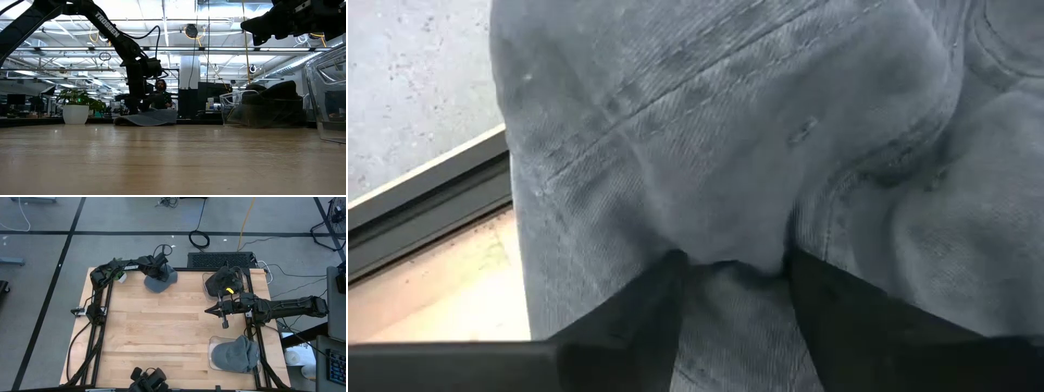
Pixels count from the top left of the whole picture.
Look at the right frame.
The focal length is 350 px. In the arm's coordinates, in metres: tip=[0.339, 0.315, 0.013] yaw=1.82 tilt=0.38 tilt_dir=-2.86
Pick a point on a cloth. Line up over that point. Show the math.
Cloth: at (727, 142)
Going straight down, the gripper lands at: (731, 261)
Gap right in the picture ≈ -0.003 m
Gap up in the picture ≈ 0.033 m
Picture right, in the arm's axes = (cos(yaw), sin(yaw)) = (cos(1.82), sin(1.82)) = (-0.247, 0.969)
Picture up, in the arm's axes = (-sin(yaw), cos(yaw)) = (-0.969, -0.247)
Move = gap right × picture right + gap up × picture up = -0.003 × (-0.247, 0.969) + 0.033 × (-0.969, -0.247) = (-0.031, -0.011) m
Target = tip + move = (0.339, 0.315) + (-0.031, -0.011) = (0.308, 0.304) m
Length of the move = √((-0.031)² + (-0.011)²) = 0.033 m
Lined up to begin with (within 0.02 m)? 0.033 ≥ 0.02, so no
